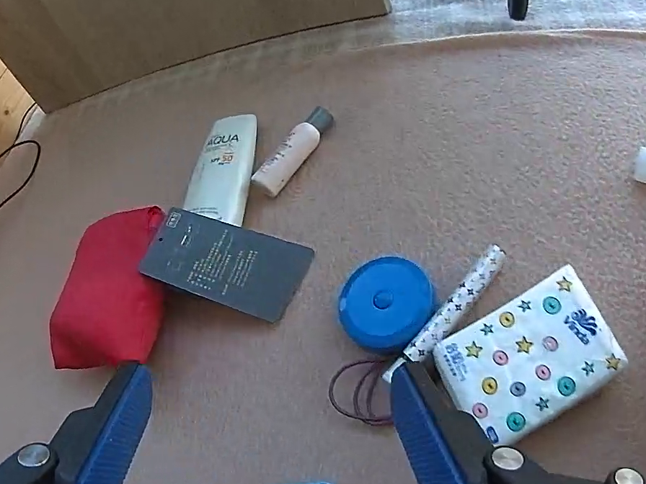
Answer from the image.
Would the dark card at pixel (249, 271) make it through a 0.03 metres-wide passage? No
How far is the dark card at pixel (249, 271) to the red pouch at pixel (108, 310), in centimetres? 9.7 centimetres
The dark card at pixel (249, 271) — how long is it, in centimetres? 9.7 centimetres
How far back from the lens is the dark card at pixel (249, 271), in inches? 10.6 inches
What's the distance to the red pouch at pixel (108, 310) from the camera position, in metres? 0.277 metres
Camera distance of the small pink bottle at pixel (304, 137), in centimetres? 29.8 centimetres
